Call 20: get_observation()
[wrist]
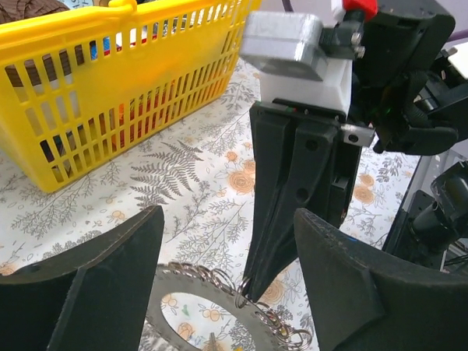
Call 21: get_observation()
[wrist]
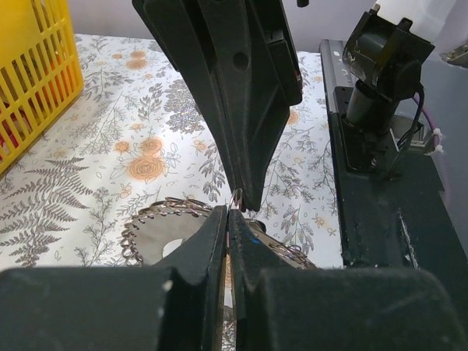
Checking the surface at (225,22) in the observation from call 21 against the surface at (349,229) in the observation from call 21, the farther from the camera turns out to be the surface at (349,229) in the observation from call 21.
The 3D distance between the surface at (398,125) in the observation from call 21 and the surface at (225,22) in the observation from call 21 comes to 388 mm.
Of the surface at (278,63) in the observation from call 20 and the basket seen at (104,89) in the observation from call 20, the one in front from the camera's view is the surface at (278,63) in the observation from call 20.
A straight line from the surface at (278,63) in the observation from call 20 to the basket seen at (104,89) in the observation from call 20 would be 252 mm long.
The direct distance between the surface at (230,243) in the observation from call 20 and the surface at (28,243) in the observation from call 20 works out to 248 mm.
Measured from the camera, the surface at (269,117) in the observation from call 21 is 192 mm away.
